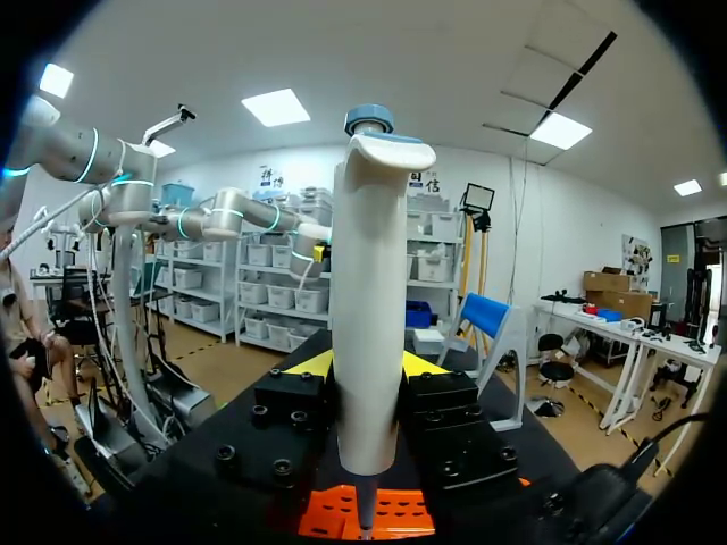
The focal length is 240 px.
How far into the scene is pixel (568,341), counting from the camera? Give it in m. Reply in plain English.
=> From where the picture was taken, pixel (568,341) is about 2.25 m away.
Range to pixel (449,316)? Give it in m. Reply in plain English.
=> The range from the camera to pixel (449,316) is 2.53 m.
Find the distance between pixel (241,277) and the camera. Give it in m. Reply in plain English.
=> The z-distance from the camera to pixel (241,277) is 2.83 m.
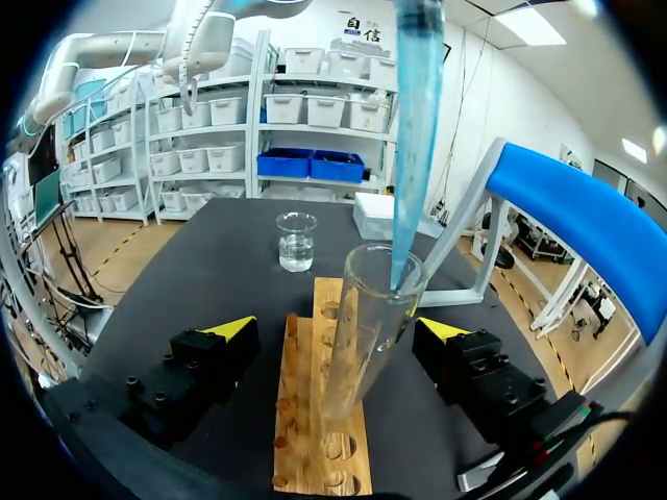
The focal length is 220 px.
How far into the scene is the wooden rack @ (296,417), counting from the camera? Give it in m. Reply in plain English.
=> From where the picture was taken, the wooden rack @ (296,417) is about 0.15 m away.
Range to pixel (323,80)? Give it in m. Reply in plain English.
=> The range from the camera to pixel (323,80) is 1.30 m.
Find the distance between pixel (483,245) and the camera. Give it in m. Reply in plain English.
=> The z-distance from the camera to pixel (483,245) is 1.51 m.
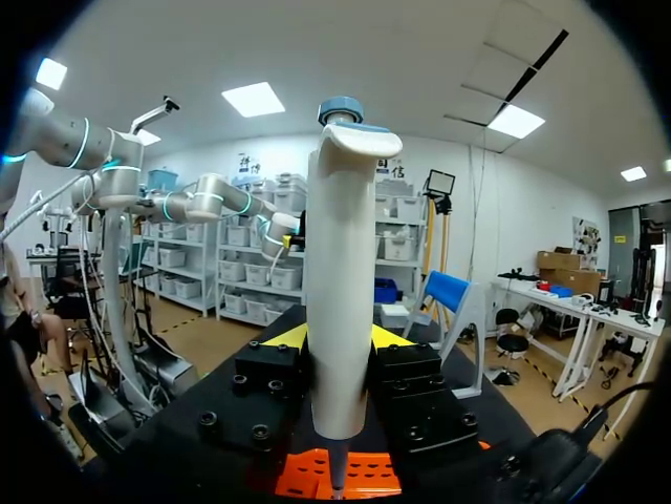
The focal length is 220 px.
How far into the scene is the pipette @ (341,264), counting from the camera? Give it in m. Reply in plain English.
=> From where the picture was taken, the pipette @ (341,264) is about 0.07 m away.
Range to pixel (280,119)? Give it in m. Reply in plain English.
=> The range from the camera to pixel (280,119) is 2.49 m.
Find the distance between pixel (304,66) and the camera. Give it in m. Reply in plain English.
=> The z-distance from the camera to pixel (304,66) is 1.51 m.
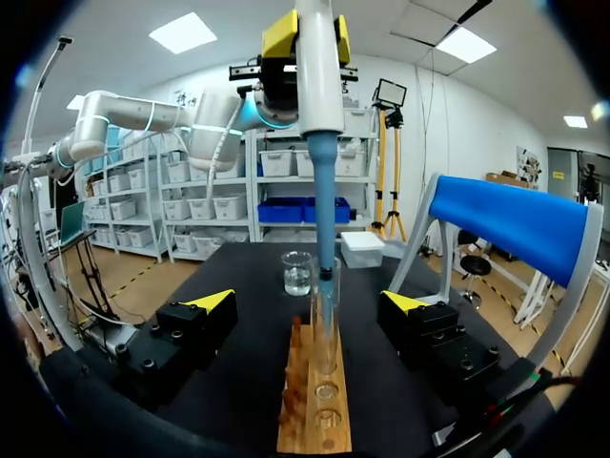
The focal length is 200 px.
How far into the scene is pixel (291,193), counting from the camera? Give it in m. Reply in plain English.
=> From where the picture was taken, pixel (291,193) is about 2.38 m away.
Range to pixel (177,277)? Give it in m. Reply in plain English.
=> The range from the camera to pixel (177,277) is 1.76 m.
Find the distance between pixel (242,237) and the camera. Give it in m. Reply in plain English.
=> The z-distance from the camera to pixel (242,237) is 2.06 m.
